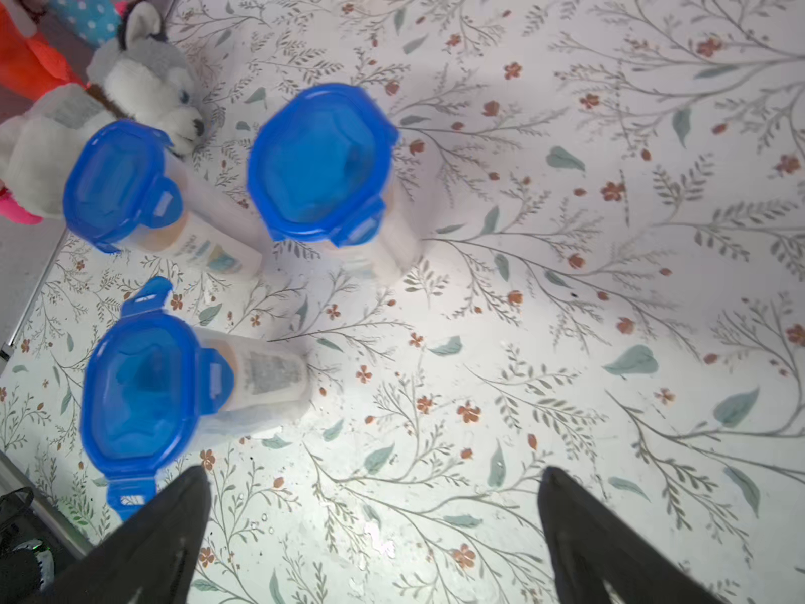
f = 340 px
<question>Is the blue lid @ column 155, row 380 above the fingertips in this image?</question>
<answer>Yes.</answer>
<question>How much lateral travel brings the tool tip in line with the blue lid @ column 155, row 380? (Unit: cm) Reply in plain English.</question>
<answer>The lateral move that lines the hand up with the blue lid @ column 155, row 380 is 12.3 cm to the left.</answer>
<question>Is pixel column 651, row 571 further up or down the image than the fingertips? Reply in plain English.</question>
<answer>In the image, pixel column 651, row 571 appears further down.</answer>
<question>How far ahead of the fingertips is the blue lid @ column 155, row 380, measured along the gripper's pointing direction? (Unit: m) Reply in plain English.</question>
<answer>Depth-wise, along the approach, the blue lid @ column 155, row 380 lies in front of the fingers by 0.083 m.</answer>
